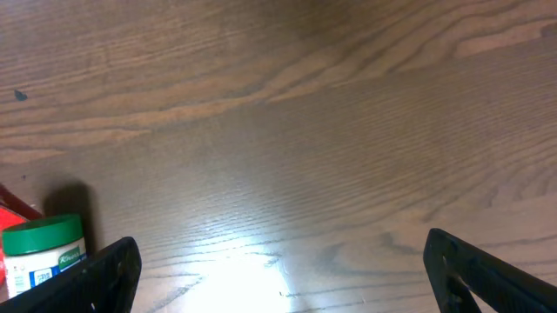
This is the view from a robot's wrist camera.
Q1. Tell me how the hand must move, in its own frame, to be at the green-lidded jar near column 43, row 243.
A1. left: 22.9 cm, then down: 12.2 cm, then forward: 14.1 cm

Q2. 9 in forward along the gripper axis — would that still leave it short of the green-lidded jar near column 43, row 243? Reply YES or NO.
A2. NO

